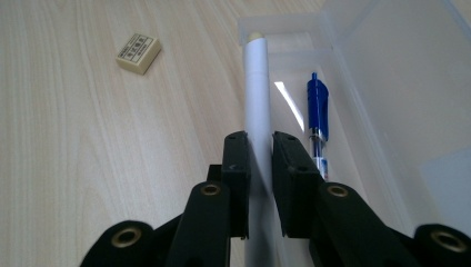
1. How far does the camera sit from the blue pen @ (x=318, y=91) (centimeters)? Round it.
19 centimeters
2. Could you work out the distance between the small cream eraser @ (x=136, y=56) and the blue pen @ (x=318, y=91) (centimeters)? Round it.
15 centimeters
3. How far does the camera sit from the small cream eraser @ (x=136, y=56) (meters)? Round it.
0.19 meters
